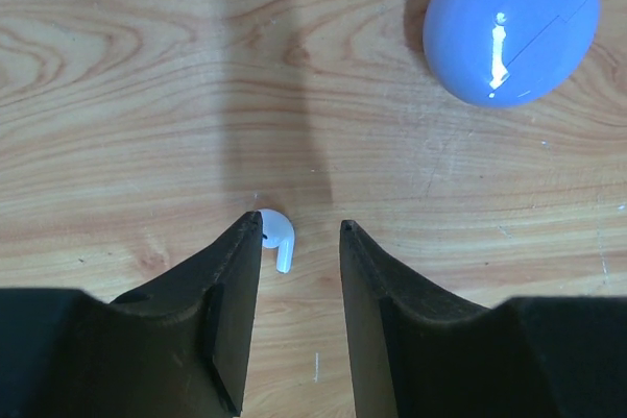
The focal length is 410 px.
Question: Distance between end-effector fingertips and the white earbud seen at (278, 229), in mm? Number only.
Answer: 21

